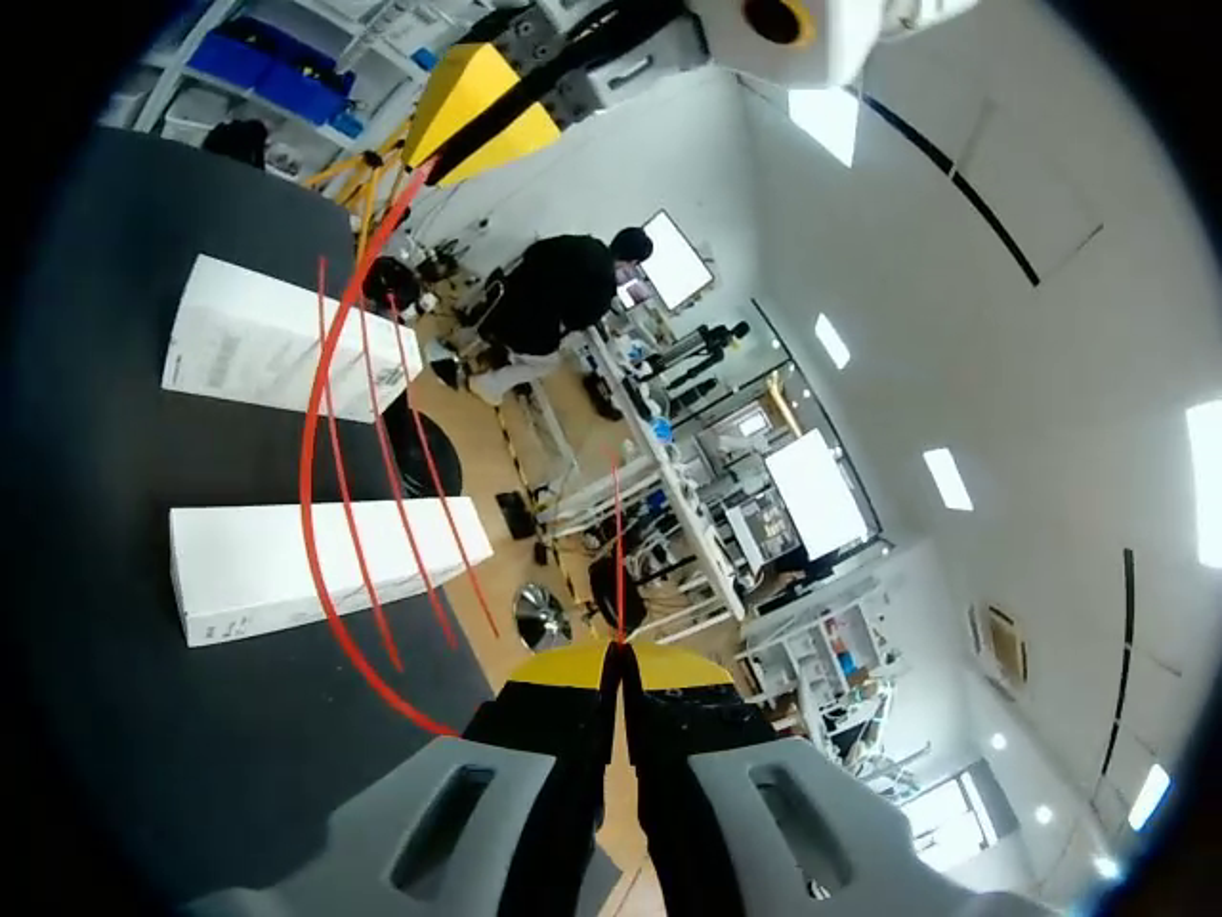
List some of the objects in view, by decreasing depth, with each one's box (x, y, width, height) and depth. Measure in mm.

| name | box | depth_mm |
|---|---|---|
| computer monitor | [642, 210, 72, 99] | 2219 |
| computer monitor | [766, 430, 103, 130] | 1906 |
| white desk | [584, 331, 161, 290] | 1750 |
| silver metal bowl | [514, 583, 59, 68] | 1654 |
| yellow tripod | [302, 118, 110, 142] | 1169 |

